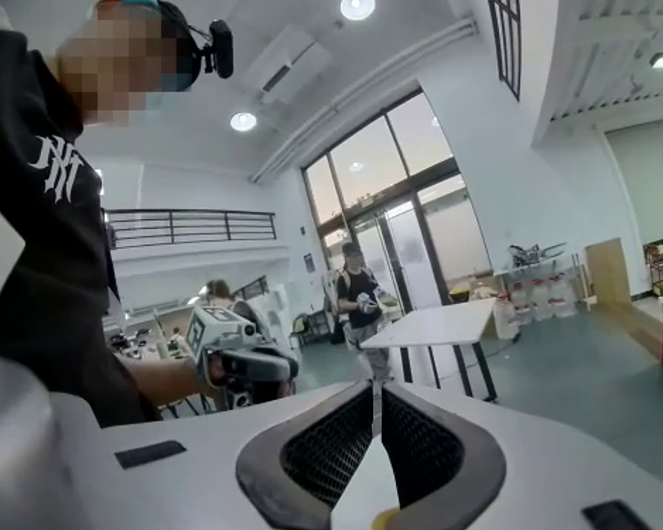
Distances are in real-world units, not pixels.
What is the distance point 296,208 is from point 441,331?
16.167ft

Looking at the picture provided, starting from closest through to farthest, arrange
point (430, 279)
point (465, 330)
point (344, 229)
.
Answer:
1. point (465, 330)
2. point (430, 279)
3. point (344, 229)

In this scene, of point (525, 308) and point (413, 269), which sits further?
point (413, 269)

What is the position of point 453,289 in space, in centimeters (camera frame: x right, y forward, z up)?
(211.1, 334.2, -41.2)

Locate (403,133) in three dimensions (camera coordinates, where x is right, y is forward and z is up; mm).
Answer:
(1286, 3656, 2575)

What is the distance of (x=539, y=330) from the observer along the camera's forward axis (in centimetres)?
164.0

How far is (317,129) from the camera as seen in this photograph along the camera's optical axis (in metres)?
4.390

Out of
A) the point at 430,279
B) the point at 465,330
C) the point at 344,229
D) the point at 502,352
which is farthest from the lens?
the point at 344,229

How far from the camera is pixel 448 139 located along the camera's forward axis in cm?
295.4

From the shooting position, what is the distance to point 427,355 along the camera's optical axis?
2295 millimetres

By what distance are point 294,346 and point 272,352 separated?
5.034 meters

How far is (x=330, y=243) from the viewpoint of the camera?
5096 millimetres

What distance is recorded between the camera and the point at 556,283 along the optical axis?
170.7cm

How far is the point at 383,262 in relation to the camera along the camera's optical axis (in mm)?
4209

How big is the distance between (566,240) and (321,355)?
453.7cm

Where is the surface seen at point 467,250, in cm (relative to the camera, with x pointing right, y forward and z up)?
(224.4, 312.5, 26.5)

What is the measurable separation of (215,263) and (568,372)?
5574mm

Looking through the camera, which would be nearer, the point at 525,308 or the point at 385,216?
the point at 525,308

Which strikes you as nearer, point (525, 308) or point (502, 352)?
point (502, 352)

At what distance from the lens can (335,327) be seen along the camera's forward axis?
4.466m

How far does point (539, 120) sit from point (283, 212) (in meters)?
5.472

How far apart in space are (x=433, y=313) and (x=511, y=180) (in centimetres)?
267.7

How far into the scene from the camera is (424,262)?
3.678 m
